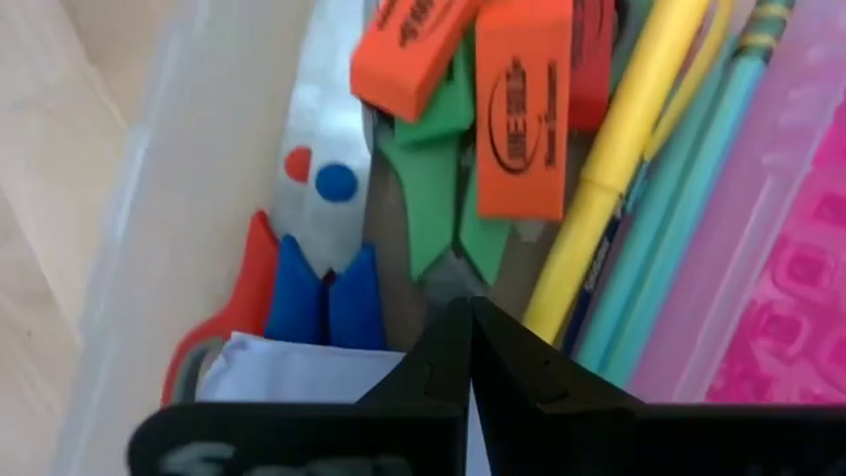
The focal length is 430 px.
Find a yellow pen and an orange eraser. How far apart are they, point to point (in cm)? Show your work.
Yellow pen: pixel (550, 292), depth ≈ 10.8 cm
Orange eraser: pixel (524, 28), depth ≈ 8.6 cm
Gap across the image ≈ 5.7 cm
Depth gap = 10.8 - 8.6 = 2.2 cm
Distance = √(gap across the image² + depth gap²) = √(5.7² + 2.2²) = 6.1 cm
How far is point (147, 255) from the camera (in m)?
0.135
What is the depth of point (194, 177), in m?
0.131
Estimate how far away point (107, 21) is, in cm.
13.0
